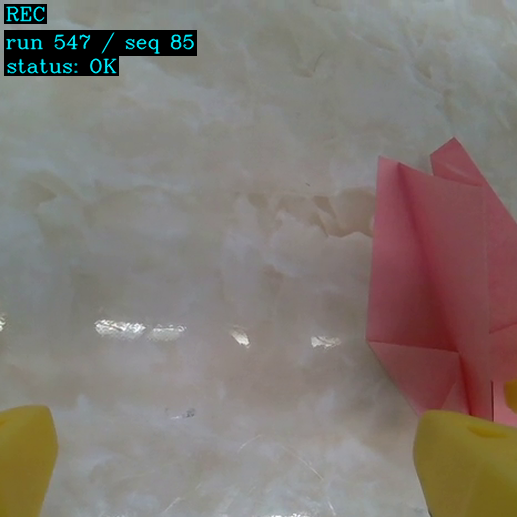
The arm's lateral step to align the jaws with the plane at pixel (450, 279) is 0.115 m right.
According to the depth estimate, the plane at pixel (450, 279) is 0.233 m from the camera.
